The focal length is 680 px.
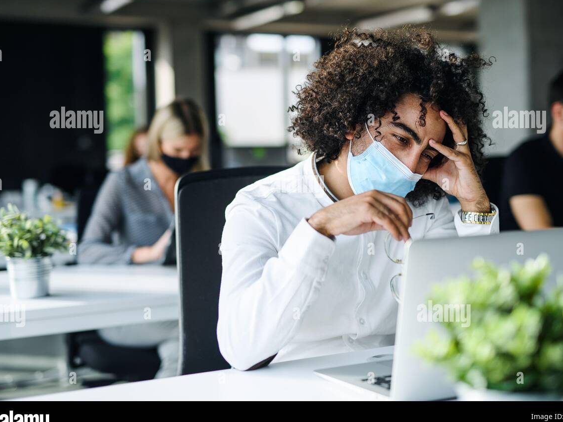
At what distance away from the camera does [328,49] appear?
71.2 inches

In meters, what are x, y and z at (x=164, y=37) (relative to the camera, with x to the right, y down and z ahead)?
(-1.75, -2.59, 10.24)

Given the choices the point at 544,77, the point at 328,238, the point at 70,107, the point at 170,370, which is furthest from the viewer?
the point at 70,107

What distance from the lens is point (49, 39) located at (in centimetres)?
959

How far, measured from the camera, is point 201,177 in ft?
5.91

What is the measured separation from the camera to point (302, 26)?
441 inches

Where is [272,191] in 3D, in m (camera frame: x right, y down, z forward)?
(-0.02, -0.05, 1.60)

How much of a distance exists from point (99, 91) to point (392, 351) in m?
9.15

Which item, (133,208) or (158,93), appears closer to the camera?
(133,208)

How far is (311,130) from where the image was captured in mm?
1695

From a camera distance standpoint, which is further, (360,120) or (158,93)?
(158,93)

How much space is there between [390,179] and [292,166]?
0.36 metres

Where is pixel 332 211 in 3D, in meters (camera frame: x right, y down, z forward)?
(0.10, 0.00, 1.30)

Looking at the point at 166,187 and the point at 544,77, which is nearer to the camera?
the point at 166,187

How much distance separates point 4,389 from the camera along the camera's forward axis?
3686mm

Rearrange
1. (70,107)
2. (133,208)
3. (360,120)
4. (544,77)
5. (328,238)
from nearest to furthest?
1. (328,238)
2. (360,120)
3. (133,208)
4. (544,77)
5. (70,107)

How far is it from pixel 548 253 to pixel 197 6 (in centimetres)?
981

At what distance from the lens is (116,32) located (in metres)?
10.1

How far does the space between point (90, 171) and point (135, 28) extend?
350cm

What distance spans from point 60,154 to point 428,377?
30.5ft

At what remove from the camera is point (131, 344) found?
2470 millimetres

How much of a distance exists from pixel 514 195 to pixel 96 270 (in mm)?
1816

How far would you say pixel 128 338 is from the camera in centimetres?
247
